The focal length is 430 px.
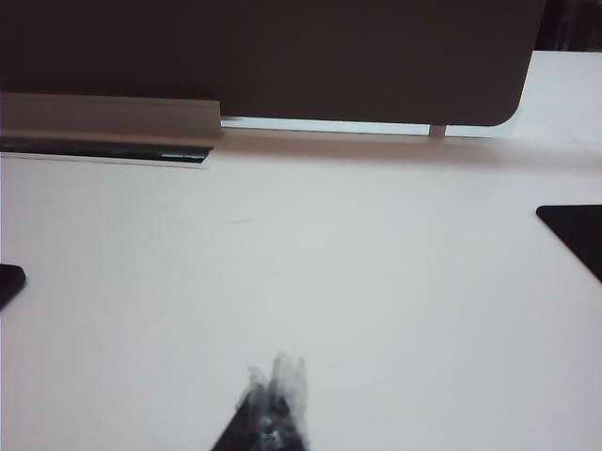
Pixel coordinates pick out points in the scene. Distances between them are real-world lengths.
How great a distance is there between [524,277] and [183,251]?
305mm

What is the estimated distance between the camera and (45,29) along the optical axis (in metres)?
0.628

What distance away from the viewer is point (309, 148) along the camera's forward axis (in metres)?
0.621

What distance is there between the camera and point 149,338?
31.0 cm

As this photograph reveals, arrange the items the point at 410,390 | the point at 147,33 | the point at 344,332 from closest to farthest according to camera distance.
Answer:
1. the point at 410,390
2. the point at 344,332
3. the point at 147,33

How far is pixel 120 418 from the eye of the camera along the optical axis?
0.839 feet

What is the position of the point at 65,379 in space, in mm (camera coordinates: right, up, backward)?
(-157, -101, -280)

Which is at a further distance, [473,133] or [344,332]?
[473,133]

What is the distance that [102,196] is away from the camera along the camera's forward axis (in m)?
0.493

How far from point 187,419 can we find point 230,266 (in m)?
0.149

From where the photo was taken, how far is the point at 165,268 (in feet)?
1.245

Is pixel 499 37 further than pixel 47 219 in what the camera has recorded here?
Yes

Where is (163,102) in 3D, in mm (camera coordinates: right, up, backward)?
(-208, 177, -625)

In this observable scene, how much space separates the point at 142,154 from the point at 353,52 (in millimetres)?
326

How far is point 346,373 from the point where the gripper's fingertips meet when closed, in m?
0.201

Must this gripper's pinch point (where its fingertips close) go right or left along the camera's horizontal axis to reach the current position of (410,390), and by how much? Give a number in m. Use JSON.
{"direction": "right", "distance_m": 0.075}

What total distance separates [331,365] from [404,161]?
36.3 cm

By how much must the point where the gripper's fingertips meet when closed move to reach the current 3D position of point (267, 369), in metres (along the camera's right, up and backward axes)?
(-0.017, -0.060, -0.190)

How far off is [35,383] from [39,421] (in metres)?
0.031

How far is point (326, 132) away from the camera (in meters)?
0.675

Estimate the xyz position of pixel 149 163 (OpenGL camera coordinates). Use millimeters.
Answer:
(-210, 81, -574)

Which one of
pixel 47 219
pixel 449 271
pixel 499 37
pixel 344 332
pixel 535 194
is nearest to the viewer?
pixel 344 332

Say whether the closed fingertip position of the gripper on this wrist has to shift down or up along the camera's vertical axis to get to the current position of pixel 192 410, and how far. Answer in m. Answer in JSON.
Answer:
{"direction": "down", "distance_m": 0.076}

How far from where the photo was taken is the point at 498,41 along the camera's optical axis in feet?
1.863

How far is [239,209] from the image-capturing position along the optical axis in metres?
0.469

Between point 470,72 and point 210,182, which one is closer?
point 210,182

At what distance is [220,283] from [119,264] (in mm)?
98
